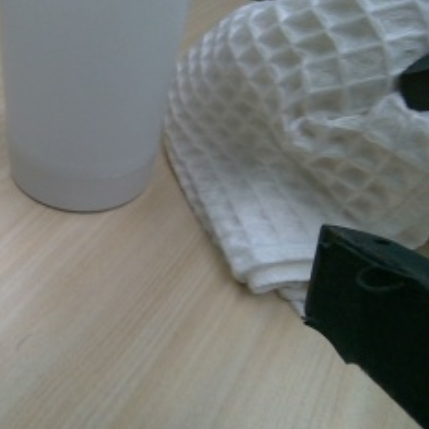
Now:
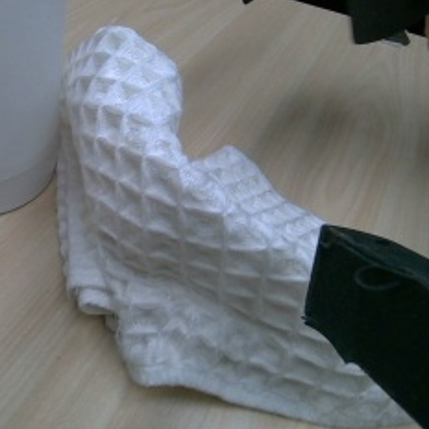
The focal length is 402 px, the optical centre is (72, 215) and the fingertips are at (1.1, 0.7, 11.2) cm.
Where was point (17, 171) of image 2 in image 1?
[129, 168]
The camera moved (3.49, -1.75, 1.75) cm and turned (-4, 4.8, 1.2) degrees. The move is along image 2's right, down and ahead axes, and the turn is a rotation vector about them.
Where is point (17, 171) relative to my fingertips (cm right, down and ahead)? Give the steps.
Same point in image 1: (129, 168)
Lens distortion: small
Without the rotation = (129, 168) rotated by (4, -4.8, -1.2) degrees = (94, 139)
Shift in x = 94 - 17 = 77 px
Pixels from centre = 94 - 72 = 22 px
Depth = (focal length · move right - pixels from centre · move ahead) / shift = (402 · 3.49 - 22 · 1.75) / 77 = (1402.98 - 38.5) / 77 = 1364.48 / 77 = 17.7 cm
Right of the camera = (x - centre x) · depth / focal length = (17 - 72) · 17.7 / 402 = -2.4 cm
Down from the camera = (y - centre y) · depth / focal length = (171 - 215) · 17.7 / 402 = -1.9 cm
From the fingertips = (right, down, depth) - fingertips = (-2.4, -1.9, 17.7) - (1.1, 0.7, 11.2) = (-3.5, -2.6, 6.5) cm
Is that point where the fingertips would close? no
